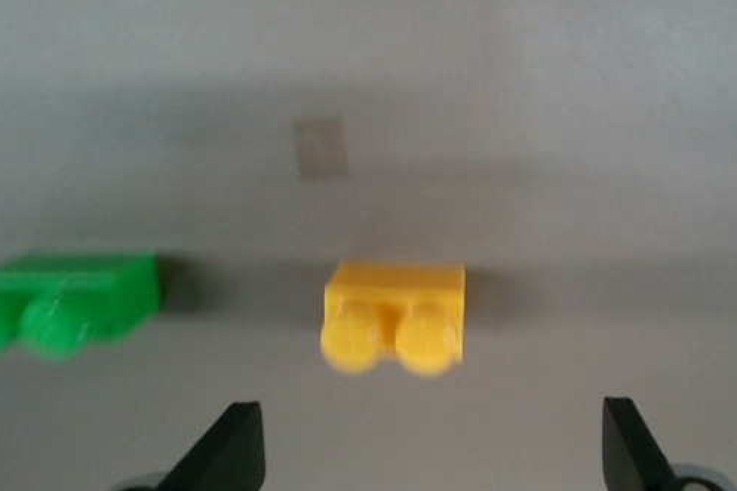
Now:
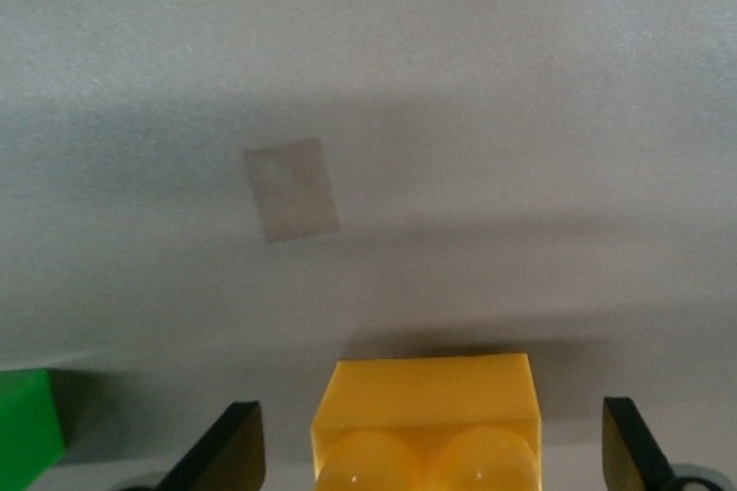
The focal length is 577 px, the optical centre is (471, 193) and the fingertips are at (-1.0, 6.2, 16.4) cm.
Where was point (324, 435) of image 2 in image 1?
[332, 292]
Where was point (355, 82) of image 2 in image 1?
[366, 79]
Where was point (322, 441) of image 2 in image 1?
[330, 296]
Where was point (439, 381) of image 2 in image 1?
[406, 271]
